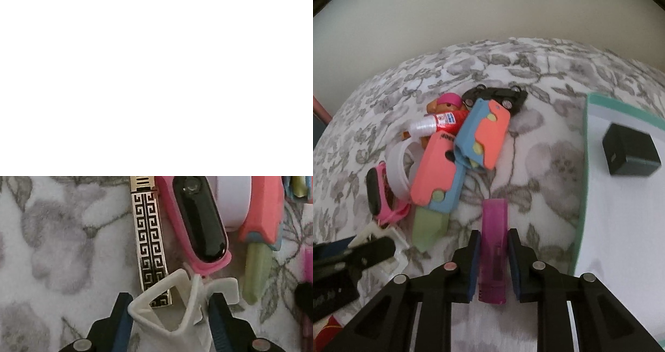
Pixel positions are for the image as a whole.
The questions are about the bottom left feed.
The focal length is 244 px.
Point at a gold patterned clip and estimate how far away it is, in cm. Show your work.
Location: (148, 235)
Edge pixels: (135, 230), (160, 226)
Apparent size = √((160 - 135)² + (230 - 226)²) = 25 px
Actual size ≈ 1.4 cm
Depth = focal length · actual size / apparent size = 244 · 1.4 / 25 = 13.7 cm
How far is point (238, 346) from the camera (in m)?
0.08
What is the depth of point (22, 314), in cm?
13.0
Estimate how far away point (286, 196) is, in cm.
16.8
